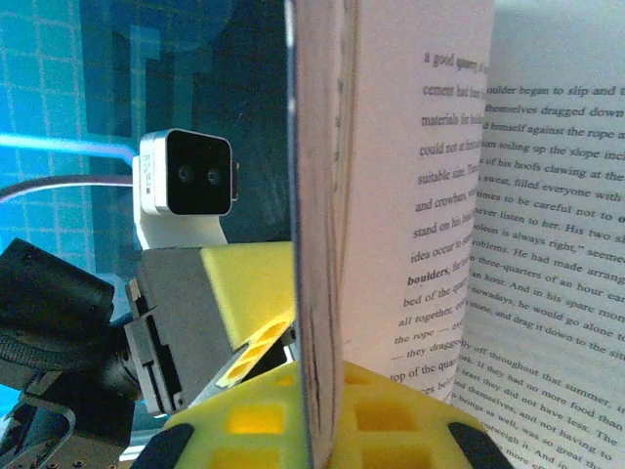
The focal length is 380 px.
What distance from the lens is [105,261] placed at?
558mm

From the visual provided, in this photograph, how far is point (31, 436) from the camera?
221 mm

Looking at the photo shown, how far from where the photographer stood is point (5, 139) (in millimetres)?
465

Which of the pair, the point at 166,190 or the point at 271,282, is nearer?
the point at 271,282

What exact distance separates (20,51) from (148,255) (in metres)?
0.459

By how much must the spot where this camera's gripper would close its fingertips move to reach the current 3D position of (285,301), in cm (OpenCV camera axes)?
(-1.1, -1.4, 3.2)

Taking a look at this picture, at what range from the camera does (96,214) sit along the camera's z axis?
0.530 meters

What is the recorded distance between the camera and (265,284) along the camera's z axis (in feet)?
0.408

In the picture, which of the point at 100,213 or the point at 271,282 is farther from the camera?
the point at 100,213

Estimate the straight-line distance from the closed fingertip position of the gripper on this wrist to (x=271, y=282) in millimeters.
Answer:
41

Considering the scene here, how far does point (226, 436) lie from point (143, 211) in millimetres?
149

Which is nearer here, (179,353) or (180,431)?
(180,431)

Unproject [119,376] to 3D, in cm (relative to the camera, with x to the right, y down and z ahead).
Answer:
(-11.3, 8.0, 22.0)

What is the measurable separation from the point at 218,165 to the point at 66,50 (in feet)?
1.282

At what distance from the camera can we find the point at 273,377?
80 mm

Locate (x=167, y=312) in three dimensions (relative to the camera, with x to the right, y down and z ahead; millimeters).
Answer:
(-53, 27, 139)

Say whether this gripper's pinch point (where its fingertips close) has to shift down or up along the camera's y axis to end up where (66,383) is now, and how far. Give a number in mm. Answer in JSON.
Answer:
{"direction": "down", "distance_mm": 49}

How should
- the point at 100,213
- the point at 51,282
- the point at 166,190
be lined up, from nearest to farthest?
the point at 166,190, the point at 51,282, the point at 100,213

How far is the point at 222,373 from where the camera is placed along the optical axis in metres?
0.124

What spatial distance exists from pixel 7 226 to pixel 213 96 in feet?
1.068

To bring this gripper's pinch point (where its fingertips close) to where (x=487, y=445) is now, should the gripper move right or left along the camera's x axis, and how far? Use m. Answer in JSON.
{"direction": "right", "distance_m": 0.024}

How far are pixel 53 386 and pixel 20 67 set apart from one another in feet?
1.355

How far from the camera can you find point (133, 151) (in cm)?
51.2

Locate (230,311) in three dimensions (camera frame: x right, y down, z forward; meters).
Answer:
(-0.025, 0.022, 0.117)

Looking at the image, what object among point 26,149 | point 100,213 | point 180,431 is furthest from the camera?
point 100,213

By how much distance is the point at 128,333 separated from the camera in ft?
0.540
